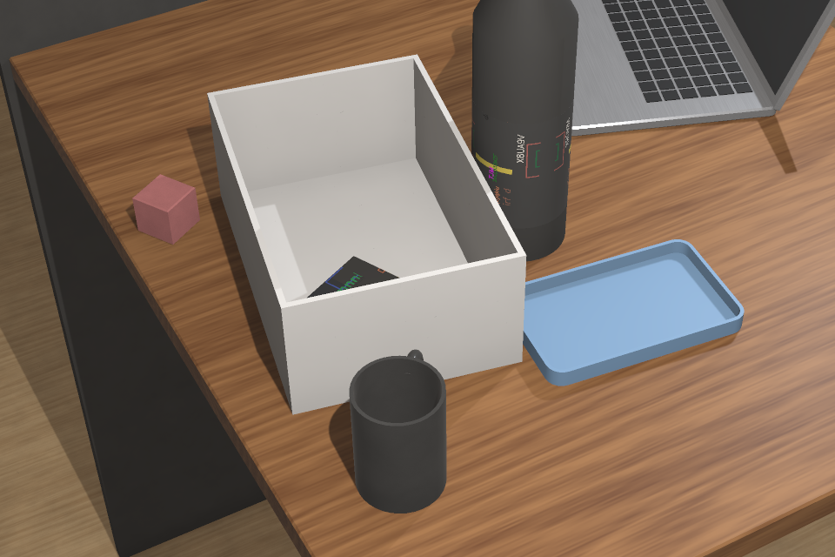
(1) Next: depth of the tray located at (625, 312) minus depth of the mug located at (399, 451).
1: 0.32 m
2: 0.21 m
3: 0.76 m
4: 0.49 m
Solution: 2: 0.21 m
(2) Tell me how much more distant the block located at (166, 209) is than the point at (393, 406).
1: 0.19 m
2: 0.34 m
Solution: 1: 0.19 m
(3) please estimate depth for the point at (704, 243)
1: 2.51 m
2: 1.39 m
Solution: 2: 1.39 m
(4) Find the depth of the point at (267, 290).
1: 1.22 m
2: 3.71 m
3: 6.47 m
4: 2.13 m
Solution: 1: 1.22 m
